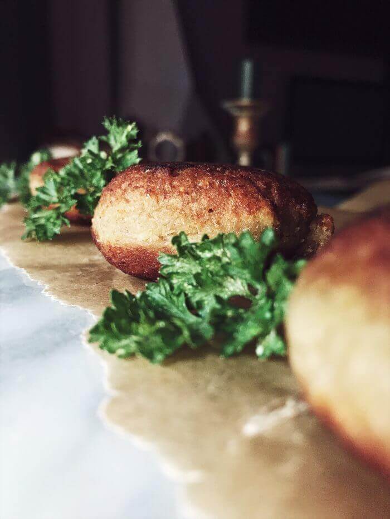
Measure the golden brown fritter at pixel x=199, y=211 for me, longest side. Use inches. My estimate is 3.4 inches.
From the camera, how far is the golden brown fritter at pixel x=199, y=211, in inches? Roughly 10.1 inches.
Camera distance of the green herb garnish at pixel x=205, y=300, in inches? Depth: 8.7 inches.
